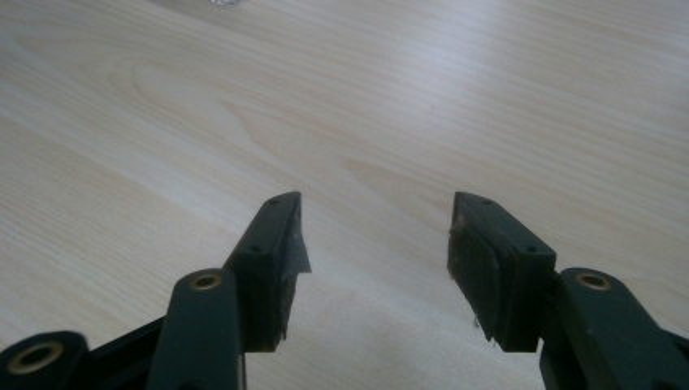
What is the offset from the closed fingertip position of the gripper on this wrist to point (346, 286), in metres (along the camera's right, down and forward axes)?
(-0.007, 0.036, 0.050)

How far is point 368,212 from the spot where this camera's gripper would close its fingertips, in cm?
7.1

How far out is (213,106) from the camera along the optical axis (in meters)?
0.214

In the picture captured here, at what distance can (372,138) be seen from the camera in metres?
0.208

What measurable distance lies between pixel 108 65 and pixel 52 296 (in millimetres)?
150

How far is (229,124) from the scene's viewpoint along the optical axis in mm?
207

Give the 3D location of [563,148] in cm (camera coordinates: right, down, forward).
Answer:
(13.3, -2.8, 21.3)

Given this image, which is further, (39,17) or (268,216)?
(39,17)

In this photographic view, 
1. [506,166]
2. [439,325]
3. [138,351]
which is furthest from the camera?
[506,166]

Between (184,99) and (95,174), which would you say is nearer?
(95,174)

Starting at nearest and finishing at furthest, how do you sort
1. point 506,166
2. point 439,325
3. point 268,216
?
point 268,216 < point 439,325 < point 506,166

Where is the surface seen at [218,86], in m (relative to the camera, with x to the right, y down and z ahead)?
(-0.079, -0.068, 0.223)

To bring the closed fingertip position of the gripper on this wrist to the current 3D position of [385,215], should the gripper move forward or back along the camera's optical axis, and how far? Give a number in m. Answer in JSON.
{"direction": "forward", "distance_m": 0.071}

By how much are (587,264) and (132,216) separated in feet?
0.748

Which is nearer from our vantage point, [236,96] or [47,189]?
[47,189]

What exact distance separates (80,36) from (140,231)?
16.5 centimetres

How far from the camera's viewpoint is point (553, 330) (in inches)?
2.67

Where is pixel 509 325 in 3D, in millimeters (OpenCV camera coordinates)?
(35, 27, 73)

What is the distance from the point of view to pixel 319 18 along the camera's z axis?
0.868 ft

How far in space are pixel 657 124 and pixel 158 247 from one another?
30.6cm

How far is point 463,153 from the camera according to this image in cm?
20.7

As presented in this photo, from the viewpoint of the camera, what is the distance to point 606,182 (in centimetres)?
20.2

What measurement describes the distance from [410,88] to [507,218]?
16.6 centimetres

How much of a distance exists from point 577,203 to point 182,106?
234 mm

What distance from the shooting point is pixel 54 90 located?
0.214m

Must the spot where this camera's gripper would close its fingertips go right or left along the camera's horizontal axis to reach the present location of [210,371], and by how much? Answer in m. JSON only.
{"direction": "left", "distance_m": 0.027}

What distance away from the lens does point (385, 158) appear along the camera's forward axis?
20.1cm
